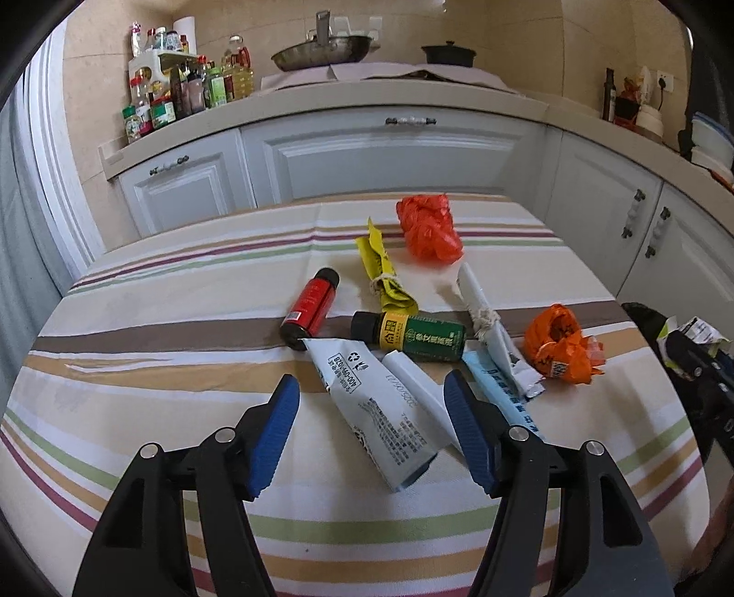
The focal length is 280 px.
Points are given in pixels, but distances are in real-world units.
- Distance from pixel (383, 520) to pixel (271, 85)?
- 85.2cm
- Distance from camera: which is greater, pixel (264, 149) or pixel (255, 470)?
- Pixel (264, 149)
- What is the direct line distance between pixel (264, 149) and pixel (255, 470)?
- 66.9cm
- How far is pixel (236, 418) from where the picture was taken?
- 14.3cm
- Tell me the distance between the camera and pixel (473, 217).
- 31.7cm
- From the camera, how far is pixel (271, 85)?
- 53.2cm
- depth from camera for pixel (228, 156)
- 52.4cm
